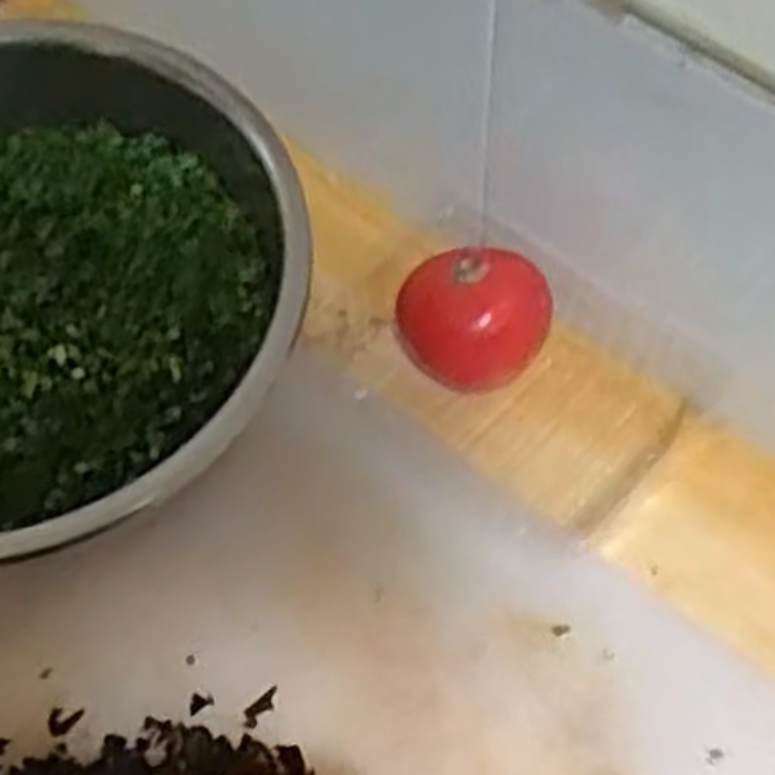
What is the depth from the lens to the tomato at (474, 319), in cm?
54.9
